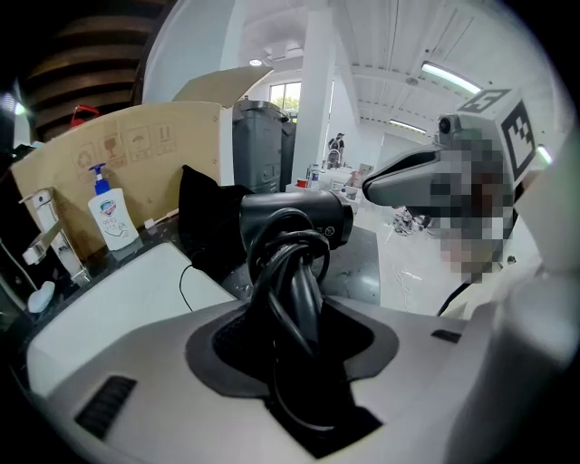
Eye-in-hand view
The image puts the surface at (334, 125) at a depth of 4.08 metres.
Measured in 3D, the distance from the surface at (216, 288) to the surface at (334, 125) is 5.75 metres.
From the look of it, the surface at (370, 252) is 0.24 metres from the camera.
